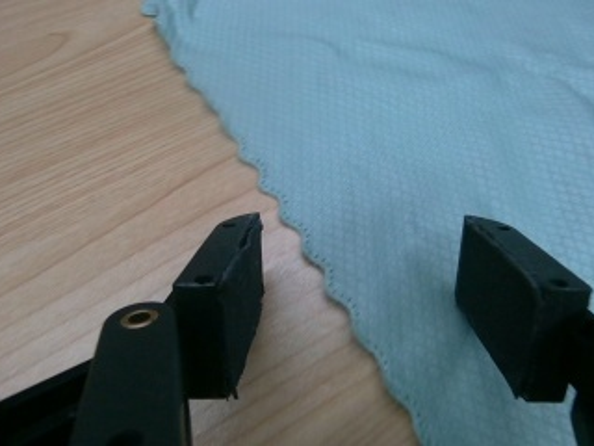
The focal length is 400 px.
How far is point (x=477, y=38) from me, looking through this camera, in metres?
About 0.163 m.

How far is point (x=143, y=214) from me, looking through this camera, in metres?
About 0.123 m.

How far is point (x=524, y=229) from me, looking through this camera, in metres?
About 0.115 m.

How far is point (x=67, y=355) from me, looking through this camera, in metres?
About 0.103 m.

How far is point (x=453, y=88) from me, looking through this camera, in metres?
About 0.148 m.

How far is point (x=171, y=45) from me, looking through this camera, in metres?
About 0.165 m.

